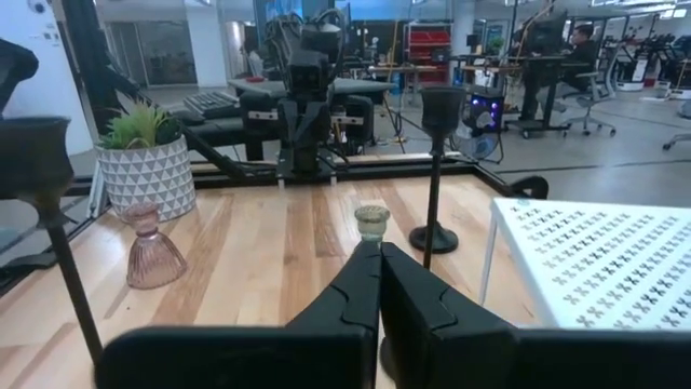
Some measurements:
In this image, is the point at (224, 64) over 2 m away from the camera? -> Yes
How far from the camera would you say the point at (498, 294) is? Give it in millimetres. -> 398 mm or so.
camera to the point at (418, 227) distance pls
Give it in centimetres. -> About 52.7 cm from the camera.
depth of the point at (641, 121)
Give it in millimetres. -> Approximately 5049 mm.
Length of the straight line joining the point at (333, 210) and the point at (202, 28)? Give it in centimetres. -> Close to 451.9 cm.
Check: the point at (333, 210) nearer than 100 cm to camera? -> Yes
